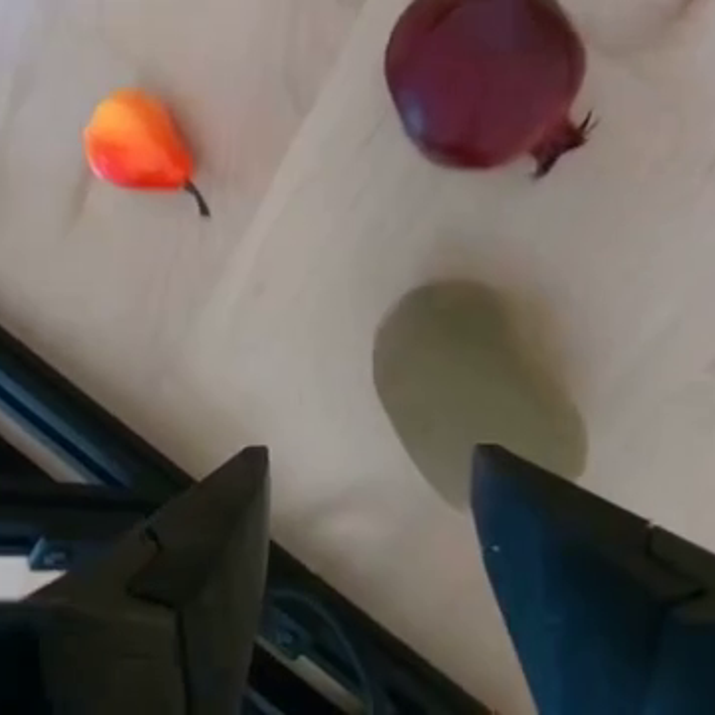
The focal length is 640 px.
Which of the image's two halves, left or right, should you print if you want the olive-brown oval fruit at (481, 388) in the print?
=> right
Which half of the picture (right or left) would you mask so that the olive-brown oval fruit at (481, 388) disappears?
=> right
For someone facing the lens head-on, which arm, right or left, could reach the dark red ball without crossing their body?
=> left
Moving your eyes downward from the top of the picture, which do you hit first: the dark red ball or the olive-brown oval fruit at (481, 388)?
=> the dark red ball
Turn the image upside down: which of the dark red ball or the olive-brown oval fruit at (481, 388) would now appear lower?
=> the dark red ball
